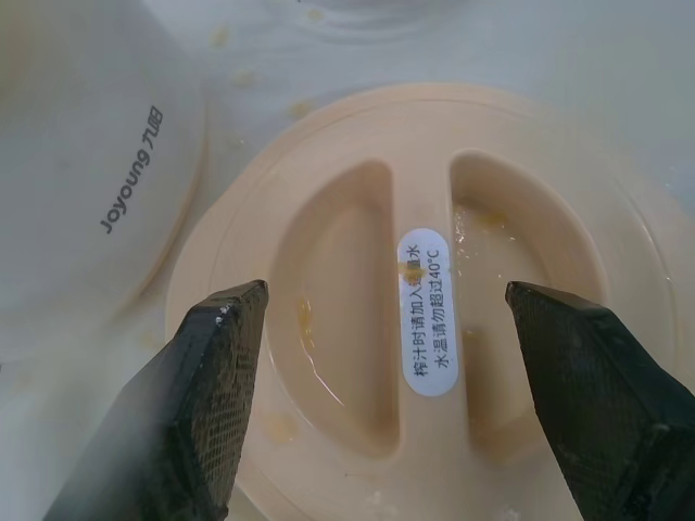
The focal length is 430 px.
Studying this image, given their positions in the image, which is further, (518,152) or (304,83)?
(304,83)

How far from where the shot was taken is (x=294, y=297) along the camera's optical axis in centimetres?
11.8

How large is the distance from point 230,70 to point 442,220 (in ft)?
0.355

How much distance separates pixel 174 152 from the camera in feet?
0.435

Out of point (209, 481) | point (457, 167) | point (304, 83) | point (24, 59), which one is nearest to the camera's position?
point (209, 481)

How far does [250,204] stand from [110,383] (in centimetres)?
7.2

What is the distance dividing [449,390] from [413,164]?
5.9 cm

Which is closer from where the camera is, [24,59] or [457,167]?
[24,59]

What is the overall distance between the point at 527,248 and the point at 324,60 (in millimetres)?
100

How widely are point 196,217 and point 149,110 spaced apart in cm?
3.7

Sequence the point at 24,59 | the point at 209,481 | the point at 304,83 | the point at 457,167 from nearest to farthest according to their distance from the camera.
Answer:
1. the point at 209,481
2. the point at 24,59
3. the point at 457,167
4. the point at 304,83

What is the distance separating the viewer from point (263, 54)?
16.3 centimetres

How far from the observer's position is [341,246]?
0.399 ft

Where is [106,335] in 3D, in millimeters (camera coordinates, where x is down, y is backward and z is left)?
(23, -136, 77)

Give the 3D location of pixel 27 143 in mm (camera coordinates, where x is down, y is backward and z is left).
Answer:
(-27, -93, 71)

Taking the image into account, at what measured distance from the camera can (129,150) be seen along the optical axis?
11.5 centimetres

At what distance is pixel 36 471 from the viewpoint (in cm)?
12.9

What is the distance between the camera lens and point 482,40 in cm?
15.0

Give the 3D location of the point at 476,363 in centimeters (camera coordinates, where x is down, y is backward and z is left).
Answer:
(2.5, -10.9, -3.2)

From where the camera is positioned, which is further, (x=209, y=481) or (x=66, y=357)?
(x=66, y=357)

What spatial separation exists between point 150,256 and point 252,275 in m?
0.037

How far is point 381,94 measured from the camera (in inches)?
5.07

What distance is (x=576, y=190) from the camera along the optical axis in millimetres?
110
